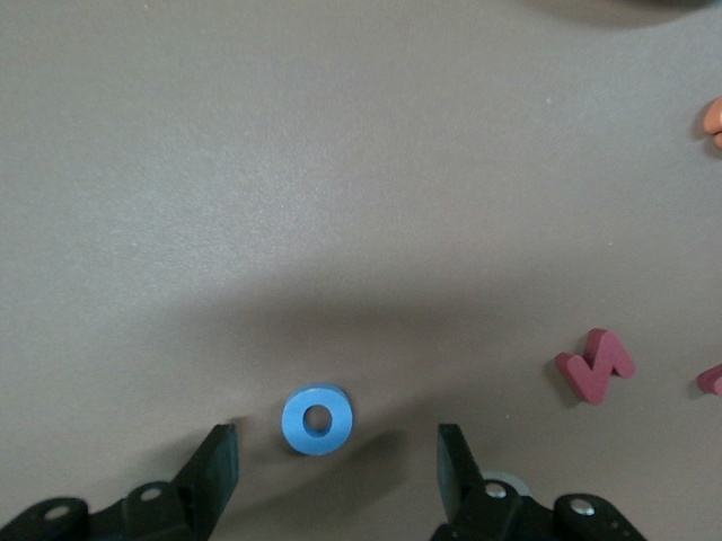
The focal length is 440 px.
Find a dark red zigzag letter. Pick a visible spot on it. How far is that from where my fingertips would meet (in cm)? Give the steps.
Where the fingertips would meet: at (337, 440), depth ≈ 16.4 cm
Dark red zigzag letter: at (593, 365), depth ≈ 17.0 cm
Forward = object depth − fingertip depth = 17.0 − 16.4 = 0.6 cm
Right of the fingertips ≈ 10.0 cm
Down from the fingertips ≈ -2.7 cm
Total distance = √(forward² + right² + down²) = √(0.6² + 10.0² + (-2.7)²) = 10.4 cm
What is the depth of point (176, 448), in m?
0.155
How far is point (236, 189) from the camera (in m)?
0.156
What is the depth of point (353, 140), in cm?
16.1
